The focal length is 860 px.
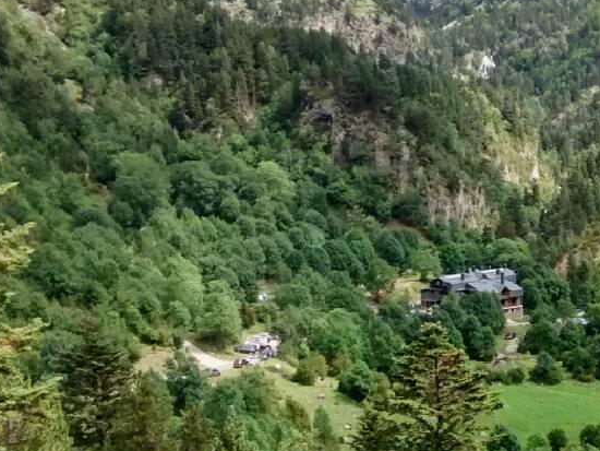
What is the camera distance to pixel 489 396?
1351 inches

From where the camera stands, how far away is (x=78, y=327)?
2485 inches

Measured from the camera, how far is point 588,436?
230ft

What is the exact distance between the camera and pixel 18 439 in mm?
20557

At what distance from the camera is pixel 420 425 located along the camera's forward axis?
31.7 meters

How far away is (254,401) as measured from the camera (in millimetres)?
71807

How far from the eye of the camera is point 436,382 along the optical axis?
32284 millimetres

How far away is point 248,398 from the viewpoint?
72.0 meters

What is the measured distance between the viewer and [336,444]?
6381 centimetres
